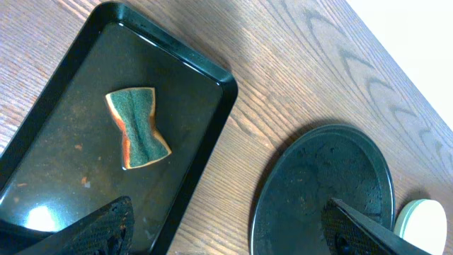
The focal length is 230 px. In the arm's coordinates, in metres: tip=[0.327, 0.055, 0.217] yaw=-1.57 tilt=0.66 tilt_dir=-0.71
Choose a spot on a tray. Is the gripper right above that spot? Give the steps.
Tray: at (61, 153)
Spot straight below the gripper: (152, 159)
Gap right in the picture ≈ -0.094 m
Gap up in the picture ≈ 0.008 m
Picture right, in the arm's axes = (cos(yaw), sin(yaw)) = (cos(-1.57), sin(-1.57)) = (0.001, -1.000)
Picture up, in the arm's axes = (-sin(yaw), cos(yaw)) = (1.000, 0.001)
Move = gap right · picture right + gap up · picture up = -0.094 · (0.001, -1.000) + 0.008 · (1.000, 0.001) = (0.008, 0.094) m
New position = tip + move = (0.327, 0.055) + (0.008, 0.094) = (0.335, 0.149) m
Distance to move = √(0.008² + 0.094²) = 0.094 m
Lined up (within 0.02 m)? 0.094 ≥ 0.02, so no
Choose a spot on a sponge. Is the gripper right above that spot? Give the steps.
Sponge: at (131, 102)
Spot straight below the gripper: (152, 159)
Gap right in the picture ≈ -0.025 m
Gap up in the picture ≈ 0.066 m
Picture right, in the arm's axes = (cos(yaw), sin(yaw)) = (cos(-1.57), sin(-1.57)) = (0.001, -1.000)
Picture up, in the arm's axes = (-sin(yaw), cos(yaw)) = (1.000, 0.001)
Move = gap right · picture right + gap up · picture up = -0.025 · (0.001, -1.000) + 0.066 · (1.000, 0.001) = (0.066, 0.025) m
New position = tip + move = (0.327, 0.055) + (0.066, 0.025) = (0.393, 0.080) m
Distance to move = √(0.066² + 0.025²) = 0.071 m
Lined up (within 0.02 m)? 0.071 ≥ 0.02, so no
